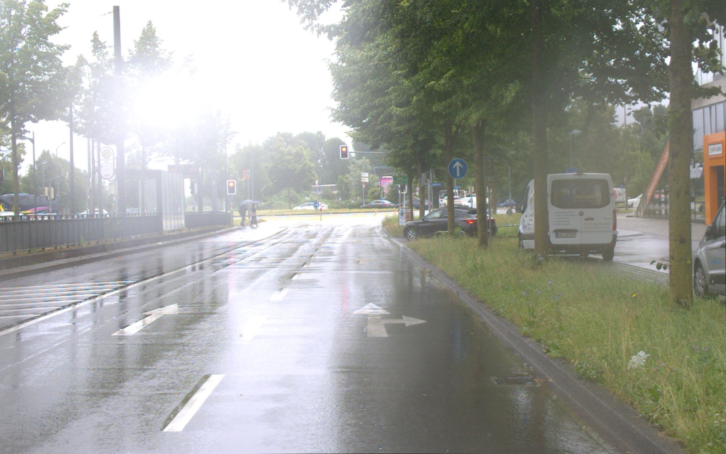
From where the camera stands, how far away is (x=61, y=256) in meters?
33.6

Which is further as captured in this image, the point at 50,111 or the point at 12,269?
the point at 50,111

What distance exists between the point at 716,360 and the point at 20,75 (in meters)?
26.6

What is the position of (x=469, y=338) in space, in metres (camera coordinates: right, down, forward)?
(3.19, 3.38, 38.10)

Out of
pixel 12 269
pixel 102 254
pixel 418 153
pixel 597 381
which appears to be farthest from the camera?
pixel 418 153

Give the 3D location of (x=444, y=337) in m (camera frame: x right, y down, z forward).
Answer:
(2.46, 3.38, 38.22)

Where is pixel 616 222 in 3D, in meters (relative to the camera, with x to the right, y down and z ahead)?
(6.68, 0.01, 33.77)

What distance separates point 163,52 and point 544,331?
40.9 metres

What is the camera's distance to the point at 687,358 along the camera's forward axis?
963cm

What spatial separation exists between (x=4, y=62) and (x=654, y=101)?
55.7ft

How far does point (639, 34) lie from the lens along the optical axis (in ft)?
82.6

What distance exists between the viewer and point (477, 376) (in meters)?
38.1

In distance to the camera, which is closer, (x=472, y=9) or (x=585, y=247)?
(x=472, y=9)

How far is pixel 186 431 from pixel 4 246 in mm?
21047

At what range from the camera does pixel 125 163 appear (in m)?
47.9

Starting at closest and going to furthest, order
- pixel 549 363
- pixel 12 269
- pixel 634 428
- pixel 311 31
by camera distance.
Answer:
pixel 634 428, pixel 549 363, pixel 311 31, pixel 12 269

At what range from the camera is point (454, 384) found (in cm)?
3800

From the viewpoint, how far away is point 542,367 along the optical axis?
493 inches

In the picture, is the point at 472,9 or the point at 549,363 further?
the point at 472,9

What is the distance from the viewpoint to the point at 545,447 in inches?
882

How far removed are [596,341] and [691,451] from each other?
160 inches

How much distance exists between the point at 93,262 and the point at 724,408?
93.0ft

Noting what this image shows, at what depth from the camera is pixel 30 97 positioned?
32.8 meters
